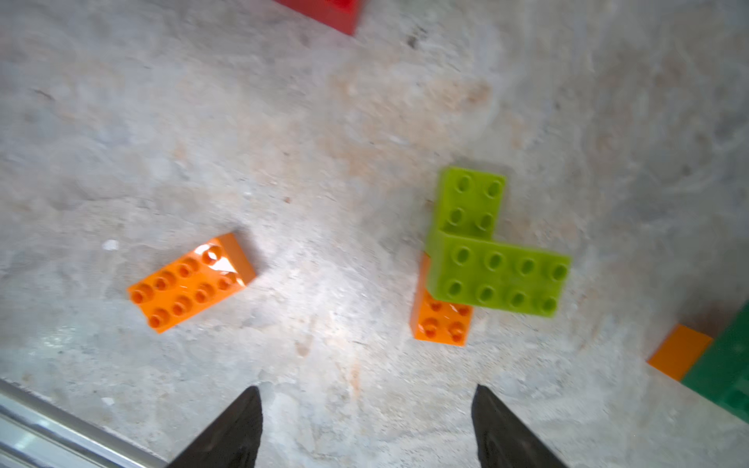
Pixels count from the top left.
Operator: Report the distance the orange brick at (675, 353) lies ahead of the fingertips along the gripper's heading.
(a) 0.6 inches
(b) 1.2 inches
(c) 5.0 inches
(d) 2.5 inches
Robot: (d)
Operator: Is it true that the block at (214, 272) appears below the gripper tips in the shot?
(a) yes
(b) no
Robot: (b)
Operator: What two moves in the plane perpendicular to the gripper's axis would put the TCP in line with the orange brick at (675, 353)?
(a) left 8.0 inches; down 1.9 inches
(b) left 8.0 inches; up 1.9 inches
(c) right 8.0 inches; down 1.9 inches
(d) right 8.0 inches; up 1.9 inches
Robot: (c)
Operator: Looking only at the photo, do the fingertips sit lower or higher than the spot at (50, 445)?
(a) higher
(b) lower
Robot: (a)
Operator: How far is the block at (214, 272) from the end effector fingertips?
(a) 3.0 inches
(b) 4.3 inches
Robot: (b)
